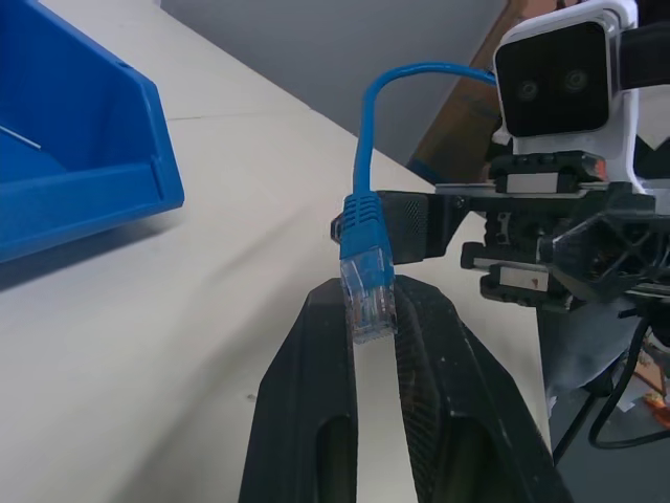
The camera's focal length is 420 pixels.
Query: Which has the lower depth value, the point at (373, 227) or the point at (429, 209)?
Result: The point at (373, 227)
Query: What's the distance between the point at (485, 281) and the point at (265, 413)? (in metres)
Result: 0.136 m
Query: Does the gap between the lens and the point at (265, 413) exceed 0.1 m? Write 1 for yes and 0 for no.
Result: 0
